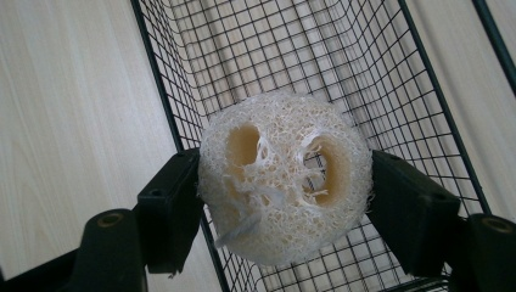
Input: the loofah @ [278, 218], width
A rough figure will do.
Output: 6 centimetres
